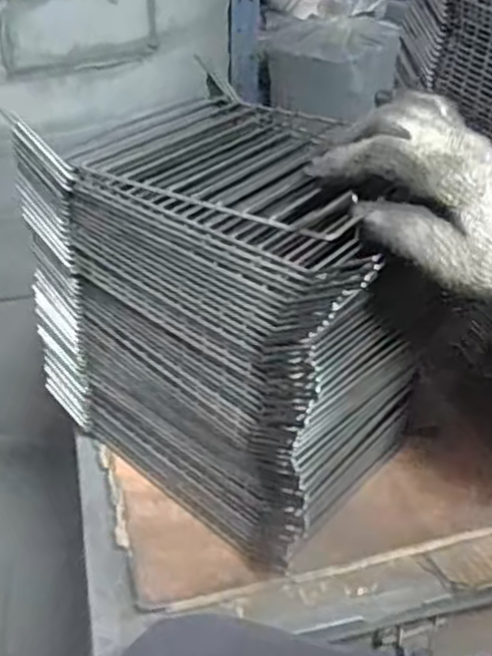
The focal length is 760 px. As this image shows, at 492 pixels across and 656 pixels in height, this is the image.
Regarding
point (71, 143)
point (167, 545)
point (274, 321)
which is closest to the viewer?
point (274, 321)

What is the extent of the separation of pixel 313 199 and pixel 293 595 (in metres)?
0.313

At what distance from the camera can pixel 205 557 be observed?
0.614m

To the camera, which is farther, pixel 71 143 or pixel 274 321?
pixel 71 143

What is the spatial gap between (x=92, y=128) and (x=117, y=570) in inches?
40.63

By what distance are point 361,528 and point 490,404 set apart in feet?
0.598

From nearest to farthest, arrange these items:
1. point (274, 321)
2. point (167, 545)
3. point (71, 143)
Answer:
point (274, 321) < point (167, 545) < point (71, 143)

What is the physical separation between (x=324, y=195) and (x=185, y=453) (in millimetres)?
252

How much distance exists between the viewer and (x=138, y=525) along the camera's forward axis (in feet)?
2.090

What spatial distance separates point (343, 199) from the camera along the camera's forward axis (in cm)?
46.4

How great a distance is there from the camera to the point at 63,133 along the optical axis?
1427mm

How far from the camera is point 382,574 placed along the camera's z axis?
619mm

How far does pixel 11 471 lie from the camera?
4.048 feet

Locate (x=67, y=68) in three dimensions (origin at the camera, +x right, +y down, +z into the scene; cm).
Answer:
(-33.4, -48.7, 138.2)

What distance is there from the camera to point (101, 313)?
60.4 cm

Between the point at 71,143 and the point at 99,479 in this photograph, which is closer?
the point at 99,479

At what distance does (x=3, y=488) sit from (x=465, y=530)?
2.603 feet

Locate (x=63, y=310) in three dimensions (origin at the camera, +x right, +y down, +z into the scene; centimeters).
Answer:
(-15.2, -1.7, 63.5)

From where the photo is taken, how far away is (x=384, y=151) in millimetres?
438

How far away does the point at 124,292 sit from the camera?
56.3cm

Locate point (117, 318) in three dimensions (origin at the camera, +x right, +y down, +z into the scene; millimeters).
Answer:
(-99, -9, 588)

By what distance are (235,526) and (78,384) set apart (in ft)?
0.616
